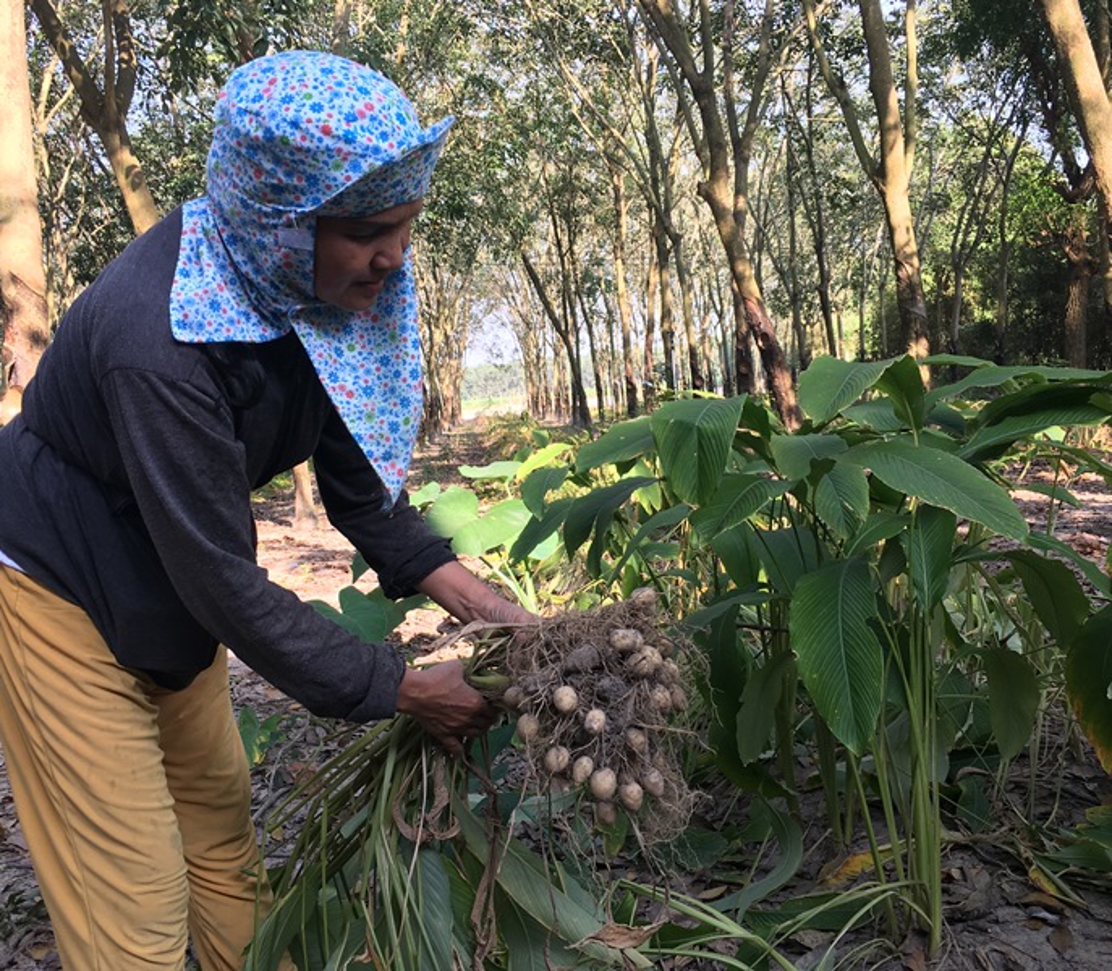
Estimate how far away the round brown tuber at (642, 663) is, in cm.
154.7
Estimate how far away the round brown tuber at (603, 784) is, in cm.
147.4
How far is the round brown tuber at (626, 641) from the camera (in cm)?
156.4
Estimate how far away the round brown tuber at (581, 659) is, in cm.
156.4
